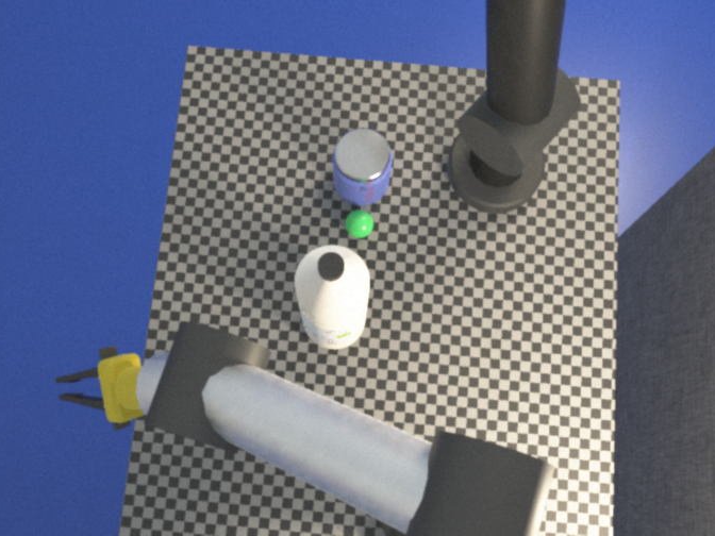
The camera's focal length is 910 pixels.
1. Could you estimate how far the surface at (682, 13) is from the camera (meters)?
2.45m
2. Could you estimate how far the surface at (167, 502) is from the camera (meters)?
1.23m
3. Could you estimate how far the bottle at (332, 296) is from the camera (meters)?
1.03m
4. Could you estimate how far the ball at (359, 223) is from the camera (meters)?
1.29m
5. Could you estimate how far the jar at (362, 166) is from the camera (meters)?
1.24m
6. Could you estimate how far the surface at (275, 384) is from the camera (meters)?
0.88m
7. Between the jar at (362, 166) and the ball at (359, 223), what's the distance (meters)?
0.09m
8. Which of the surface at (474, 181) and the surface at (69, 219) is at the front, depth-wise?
the surface at (474, 181)
